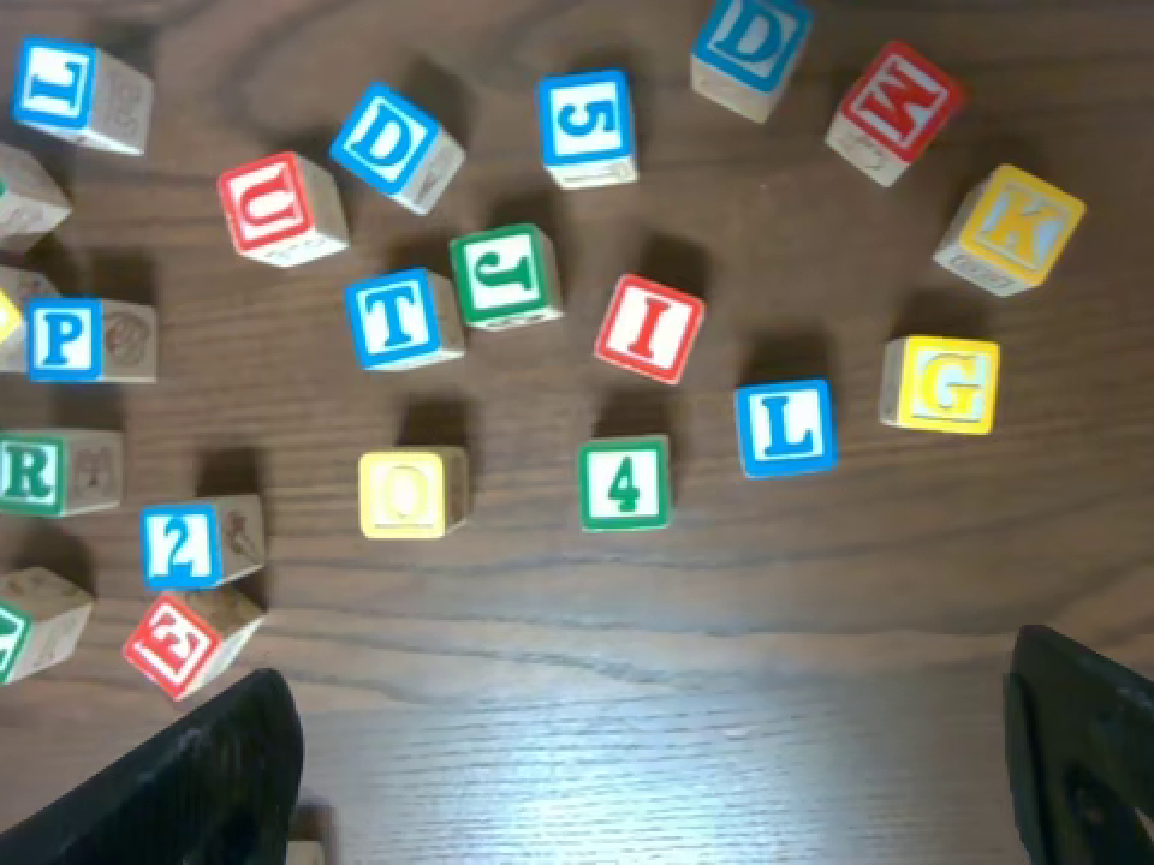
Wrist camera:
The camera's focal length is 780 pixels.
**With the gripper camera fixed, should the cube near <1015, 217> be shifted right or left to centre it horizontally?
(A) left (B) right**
A

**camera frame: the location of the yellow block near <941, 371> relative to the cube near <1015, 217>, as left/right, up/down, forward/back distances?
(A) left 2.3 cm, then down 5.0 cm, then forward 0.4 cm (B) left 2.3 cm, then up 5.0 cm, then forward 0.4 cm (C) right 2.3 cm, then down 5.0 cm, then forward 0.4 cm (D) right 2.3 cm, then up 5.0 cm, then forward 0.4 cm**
A

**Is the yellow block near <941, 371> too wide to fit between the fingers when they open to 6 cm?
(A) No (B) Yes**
A

